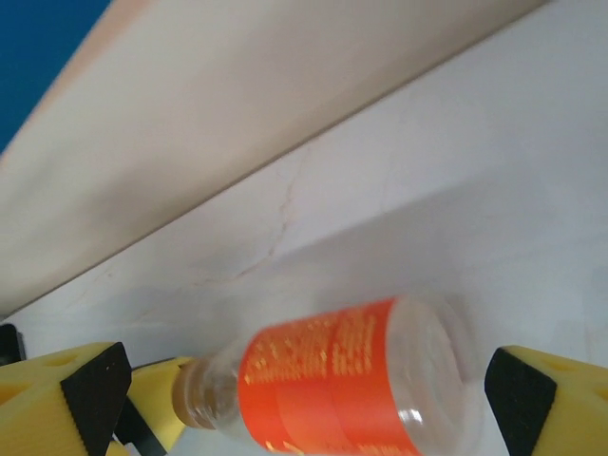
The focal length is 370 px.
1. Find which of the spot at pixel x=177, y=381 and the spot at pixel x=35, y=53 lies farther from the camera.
That's the spot at pixel x=177, y=381.
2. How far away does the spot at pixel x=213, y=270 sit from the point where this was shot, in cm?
The camera is 27.5 centimeters from the spot at pixel x=213, y=270.
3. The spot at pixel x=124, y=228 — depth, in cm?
I'd say 34.3 centimeters.
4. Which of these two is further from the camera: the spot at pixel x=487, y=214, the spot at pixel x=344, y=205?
The spot at pixel x=344, y=205, by depth.
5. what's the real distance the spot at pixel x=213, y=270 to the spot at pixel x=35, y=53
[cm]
They're about 16.6 centimeters apart.
